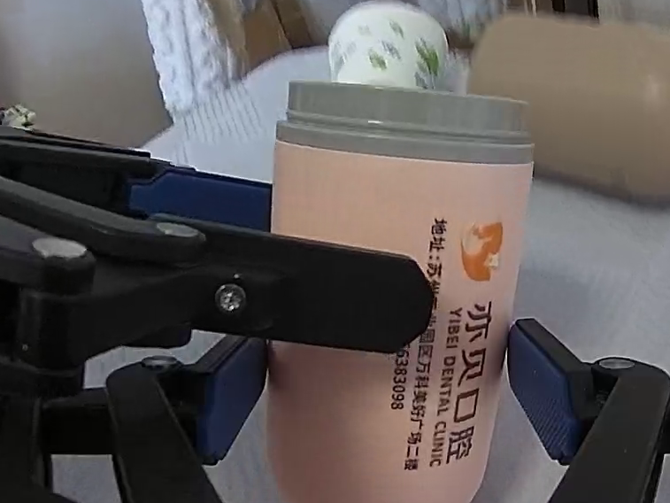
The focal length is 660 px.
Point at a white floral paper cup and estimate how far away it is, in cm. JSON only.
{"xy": [382, 42], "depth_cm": 36.2}
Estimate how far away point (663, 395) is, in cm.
8.6
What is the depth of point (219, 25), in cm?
99.0
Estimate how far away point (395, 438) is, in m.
0.119
